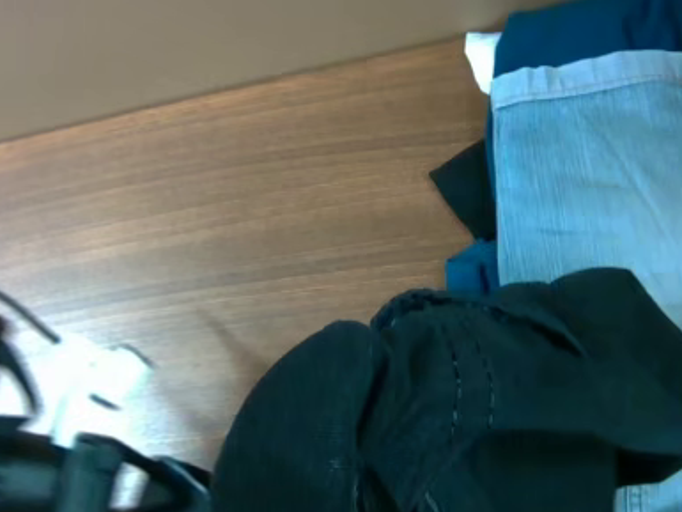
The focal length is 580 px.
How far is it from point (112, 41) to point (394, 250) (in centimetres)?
33.9

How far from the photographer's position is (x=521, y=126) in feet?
1.714

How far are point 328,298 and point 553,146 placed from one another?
0.243m

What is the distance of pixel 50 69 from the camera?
584 mm

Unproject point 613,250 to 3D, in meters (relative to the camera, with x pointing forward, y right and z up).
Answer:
(0.463, 0.219, 0.004)

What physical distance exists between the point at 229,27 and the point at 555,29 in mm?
311

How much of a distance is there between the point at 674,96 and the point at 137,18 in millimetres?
483

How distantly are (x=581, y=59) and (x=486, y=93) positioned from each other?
0.094 m

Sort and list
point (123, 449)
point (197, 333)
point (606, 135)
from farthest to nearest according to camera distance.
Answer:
point (197, 333), point (606, 135), point (123, 449)

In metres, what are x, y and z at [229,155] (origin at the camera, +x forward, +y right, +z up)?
(0.620, -0.120, 0.108)

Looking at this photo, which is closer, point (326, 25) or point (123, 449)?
point (123, 449)

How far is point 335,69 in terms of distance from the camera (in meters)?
0.634

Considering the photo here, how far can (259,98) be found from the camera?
63.9 centimetres

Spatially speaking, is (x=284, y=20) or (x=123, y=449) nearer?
(x=123, y=449)

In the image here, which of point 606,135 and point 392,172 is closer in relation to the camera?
point 606,135

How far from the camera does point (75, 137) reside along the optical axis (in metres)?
0.667

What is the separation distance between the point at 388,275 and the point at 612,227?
0.194 m

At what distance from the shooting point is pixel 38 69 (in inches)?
22.79

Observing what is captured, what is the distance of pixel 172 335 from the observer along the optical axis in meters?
0.557

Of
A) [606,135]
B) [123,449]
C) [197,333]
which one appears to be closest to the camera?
[123,449]

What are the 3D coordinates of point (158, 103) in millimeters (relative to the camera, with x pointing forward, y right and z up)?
(657, -208, 173)

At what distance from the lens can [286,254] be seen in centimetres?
56.6

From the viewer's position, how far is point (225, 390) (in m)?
0.528
